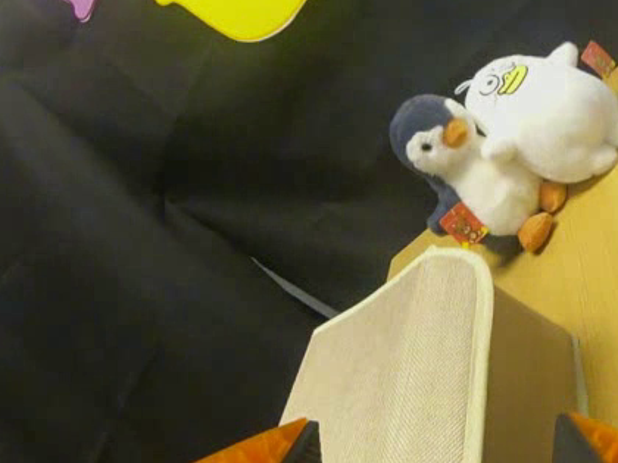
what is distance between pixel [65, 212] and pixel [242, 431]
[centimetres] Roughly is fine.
65 cm
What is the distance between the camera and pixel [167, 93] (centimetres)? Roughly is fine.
94 cm
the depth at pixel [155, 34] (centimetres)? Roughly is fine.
85 cm
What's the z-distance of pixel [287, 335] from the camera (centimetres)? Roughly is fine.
109 cm
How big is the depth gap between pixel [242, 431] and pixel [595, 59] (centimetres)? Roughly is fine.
43 cm
